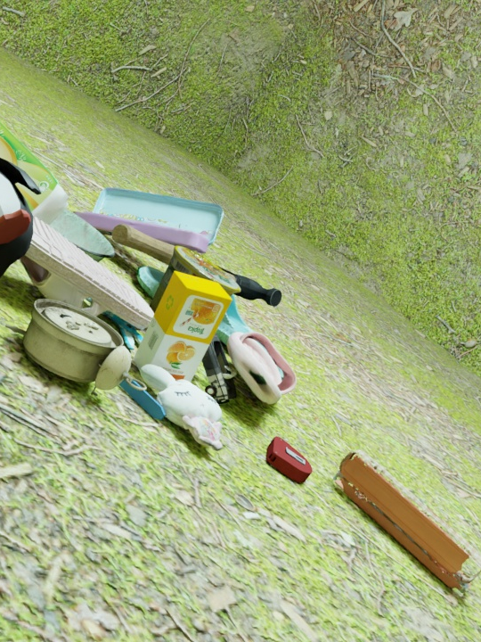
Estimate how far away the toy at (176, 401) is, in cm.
84.5
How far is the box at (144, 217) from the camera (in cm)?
127.5
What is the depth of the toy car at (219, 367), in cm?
97.8
